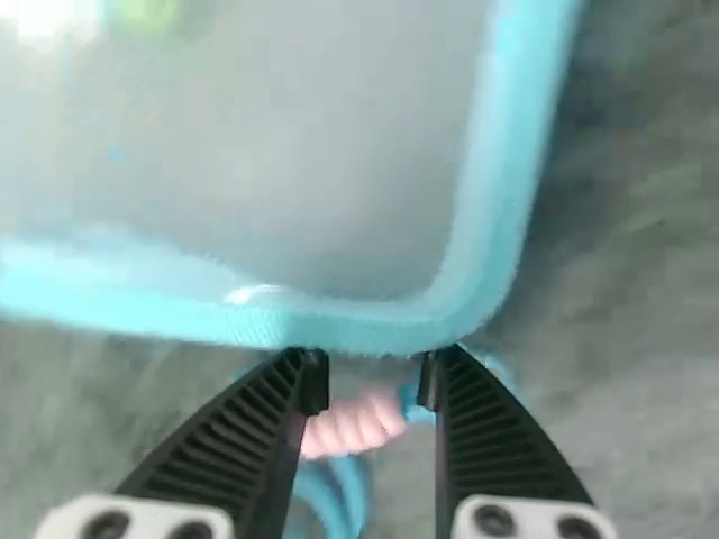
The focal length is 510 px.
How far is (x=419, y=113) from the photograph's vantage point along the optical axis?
12.4 cm

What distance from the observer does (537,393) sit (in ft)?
0.44

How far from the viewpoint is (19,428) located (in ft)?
0.59

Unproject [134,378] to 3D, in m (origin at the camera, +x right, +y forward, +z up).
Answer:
(-0.075, 0.162, -0.035)

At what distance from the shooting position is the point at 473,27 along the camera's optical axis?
0.12 metres

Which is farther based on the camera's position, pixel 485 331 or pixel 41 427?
pixel 41 427

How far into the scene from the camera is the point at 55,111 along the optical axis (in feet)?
0.48

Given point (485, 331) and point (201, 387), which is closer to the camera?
point (485, 331)

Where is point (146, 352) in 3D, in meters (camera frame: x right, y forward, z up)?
(-0.070, 0.159, -0.026)

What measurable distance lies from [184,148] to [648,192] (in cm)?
11.8

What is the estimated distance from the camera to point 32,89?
0.479ft

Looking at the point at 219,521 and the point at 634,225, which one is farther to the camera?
the point at 634,225

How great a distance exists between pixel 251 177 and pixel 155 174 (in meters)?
0.03

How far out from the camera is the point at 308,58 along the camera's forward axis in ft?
0.41

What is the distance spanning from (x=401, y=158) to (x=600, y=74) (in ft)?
0.16

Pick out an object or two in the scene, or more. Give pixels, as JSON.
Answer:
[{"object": "pouch", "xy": [494, 213]}]

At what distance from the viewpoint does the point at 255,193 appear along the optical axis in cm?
13.8

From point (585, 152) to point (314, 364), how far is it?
8.0 cm
